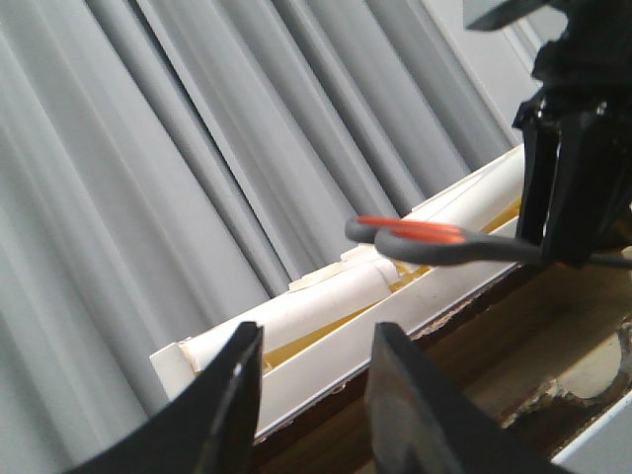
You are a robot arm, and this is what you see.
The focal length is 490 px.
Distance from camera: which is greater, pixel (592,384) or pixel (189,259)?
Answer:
pixel (189,259)
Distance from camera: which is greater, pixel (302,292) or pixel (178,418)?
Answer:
pixel (302,292)
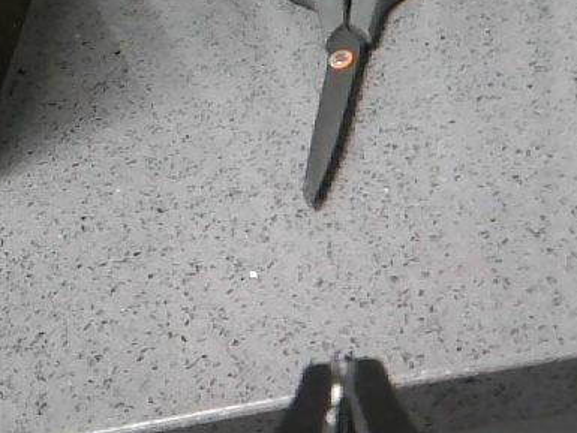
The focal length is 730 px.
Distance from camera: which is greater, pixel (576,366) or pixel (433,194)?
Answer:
pixel (433,194)
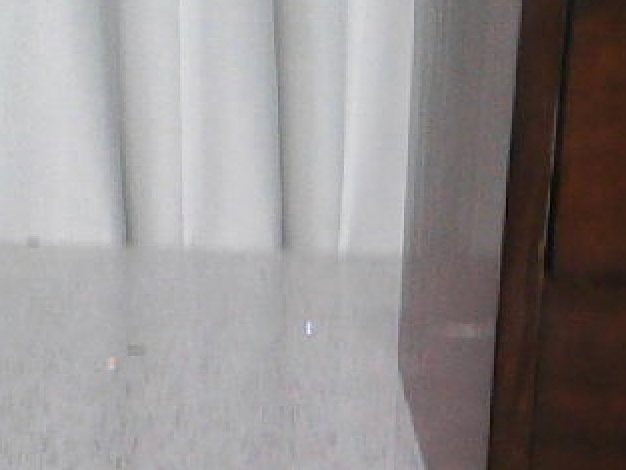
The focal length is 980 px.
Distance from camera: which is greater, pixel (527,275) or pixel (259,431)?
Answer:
pixel (259,431)
